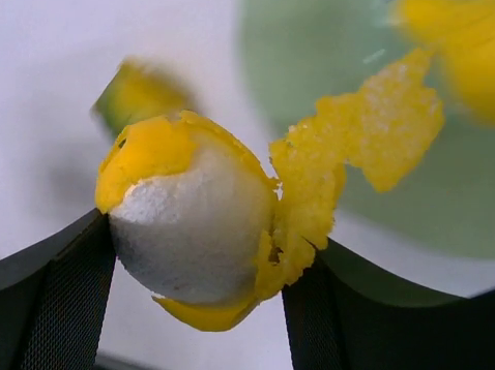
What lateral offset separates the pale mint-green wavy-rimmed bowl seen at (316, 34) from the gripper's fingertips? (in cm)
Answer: Roughly 6.6 centimetres to the right for the pale mint-green wavy-rimmed bowl seen at (316, 34).
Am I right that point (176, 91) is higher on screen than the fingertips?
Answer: Yes.
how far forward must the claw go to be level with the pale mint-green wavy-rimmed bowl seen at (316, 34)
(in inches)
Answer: Approx. 5.1 inches.
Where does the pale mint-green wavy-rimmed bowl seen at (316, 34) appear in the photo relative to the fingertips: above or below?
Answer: The pale mint-green wavy-rimmed bowl seen at (316, 34) appears above the fingertips in the photo.
